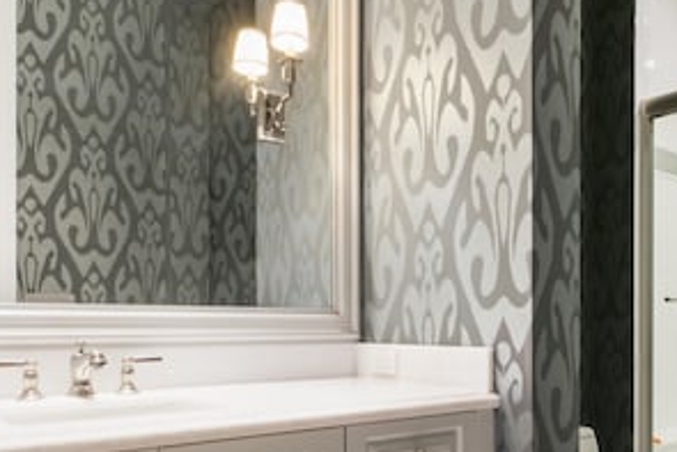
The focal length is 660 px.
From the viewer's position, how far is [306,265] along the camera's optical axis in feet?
6.16

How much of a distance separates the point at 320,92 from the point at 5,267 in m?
0.96

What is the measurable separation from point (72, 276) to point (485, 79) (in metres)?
1.06

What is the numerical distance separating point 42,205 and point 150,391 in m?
0.48

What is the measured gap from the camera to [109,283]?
1589mm

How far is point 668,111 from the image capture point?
2656 millimetres

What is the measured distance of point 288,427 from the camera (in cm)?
112

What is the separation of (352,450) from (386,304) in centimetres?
69

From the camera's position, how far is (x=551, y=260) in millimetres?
1464

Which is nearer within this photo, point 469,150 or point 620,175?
point 469,150

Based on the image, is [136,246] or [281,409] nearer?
[281,409]

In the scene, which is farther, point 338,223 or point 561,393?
point 338,223

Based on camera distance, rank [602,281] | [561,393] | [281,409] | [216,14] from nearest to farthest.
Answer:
[281,409] → [561,393] → [216,14] → [602,281]

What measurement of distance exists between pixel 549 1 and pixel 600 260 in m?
1.24

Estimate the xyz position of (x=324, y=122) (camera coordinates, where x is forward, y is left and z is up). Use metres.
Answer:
(1.96, 0.03, 0.28)

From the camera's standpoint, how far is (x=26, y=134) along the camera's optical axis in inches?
61.0

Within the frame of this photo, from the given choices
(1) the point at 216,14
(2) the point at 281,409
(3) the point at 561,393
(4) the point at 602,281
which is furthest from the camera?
(4) the point at 602,281

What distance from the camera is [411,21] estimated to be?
6.09 feet

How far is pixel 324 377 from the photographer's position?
1.81 m

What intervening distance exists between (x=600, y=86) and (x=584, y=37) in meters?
0.19

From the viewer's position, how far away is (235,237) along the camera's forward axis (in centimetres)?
180

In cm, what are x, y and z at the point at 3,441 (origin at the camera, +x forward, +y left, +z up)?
(89, 45, -30)

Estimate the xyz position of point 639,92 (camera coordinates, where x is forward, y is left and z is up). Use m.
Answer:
(2.48, -1.12, 0.48)
